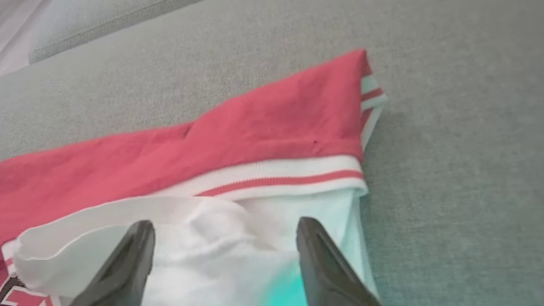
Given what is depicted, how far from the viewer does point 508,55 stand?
0.655ft

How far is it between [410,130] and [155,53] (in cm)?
21.8

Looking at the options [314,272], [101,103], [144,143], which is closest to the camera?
[314,272]

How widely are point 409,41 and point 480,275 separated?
0.463 feet

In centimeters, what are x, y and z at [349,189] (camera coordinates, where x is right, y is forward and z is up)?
(2.9, 14.2, -1.4)

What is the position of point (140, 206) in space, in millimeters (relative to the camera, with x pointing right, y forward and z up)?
(-56, 147, -23)

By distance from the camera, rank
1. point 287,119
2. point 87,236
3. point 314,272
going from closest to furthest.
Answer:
1. point 314,272
2. point 87,236
3. point 287,119

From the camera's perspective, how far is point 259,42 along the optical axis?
10.47 inches

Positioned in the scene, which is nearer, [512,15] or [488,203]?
[488,203]

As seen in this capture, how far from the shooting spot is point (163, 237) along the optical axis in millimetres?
138

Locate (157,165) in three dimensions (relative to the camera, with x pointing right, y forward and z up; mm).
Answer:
(-56, 172, -6)

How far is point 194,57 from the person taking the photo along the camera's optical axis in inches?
10.90

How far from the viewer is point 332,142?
0.505ft

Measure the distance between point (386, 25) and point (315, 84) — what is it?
98 mm

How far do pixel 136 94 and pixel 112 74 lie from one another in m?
0.055

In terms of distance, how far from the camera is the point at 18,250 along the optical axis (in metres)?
0.131

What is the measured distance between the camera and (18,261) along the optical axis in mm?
129

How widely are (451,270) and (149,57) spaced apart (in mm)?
266

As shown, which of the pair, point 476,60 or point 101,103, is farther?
point 101,103

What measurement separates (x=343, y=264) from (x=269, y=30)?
22.0 cm

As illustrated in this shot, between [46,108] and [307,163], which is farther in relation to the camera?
[46,108]

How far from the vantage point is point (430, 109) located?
18.5 cm

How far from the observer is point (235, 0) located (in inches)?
13.50
